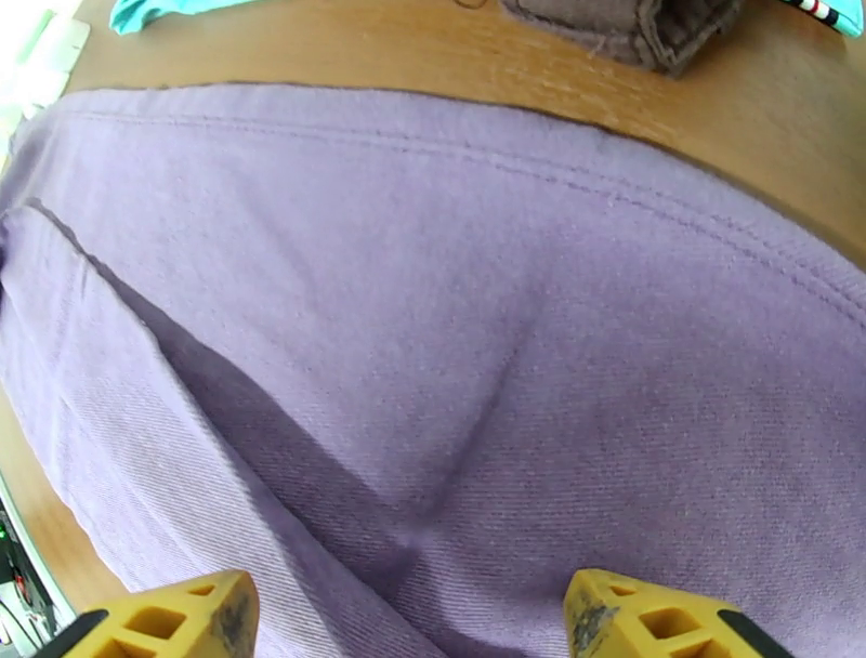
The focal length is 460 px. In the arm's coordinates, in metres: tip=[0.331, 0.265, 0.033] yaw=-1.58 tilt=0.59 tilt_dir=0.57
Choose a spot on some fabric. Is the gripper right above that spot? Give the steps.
Fabric: pixel (404, 357)
Where the gripper would land: (462, 552)
Gap right in the image ≈ -0.015 m
Gap up in the image ≈ 0.050 m
Image right, in the arm's axes = (cos(yaw), sin(yaw)) = (cos(-1.58), sin(-1.58)) = (-0.009, -1.000)
Image up, in the arm's axes = (-sin(yaw), cos(yaw)) = (1.000, -0.009)
Move = gap right × image right + gap up × image up = -0.015 × (-0.009, -1.000) + 0.050 × (1.000, -0.009) = (0.050, 0.015) m
Target = tip + move = (0.331, 0.265) + (0.050, 0.015) = (0.381, 0.280) m
Length of the move = √(0.050² + 0.015²) = 0.052 m
Lined up (within 0.02 m)? 0.052 ≥ 0.02, so no
